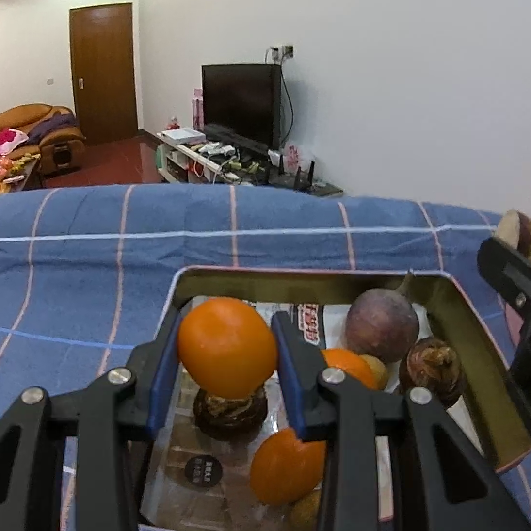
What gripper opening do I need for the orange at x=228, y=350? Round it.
3 cm or so.
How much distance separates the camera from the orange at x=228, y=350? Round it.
The orange at x=228, y=350 sits about 9 cm away.
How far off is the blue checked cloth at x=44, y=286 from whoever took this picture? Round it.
22 cm or so.
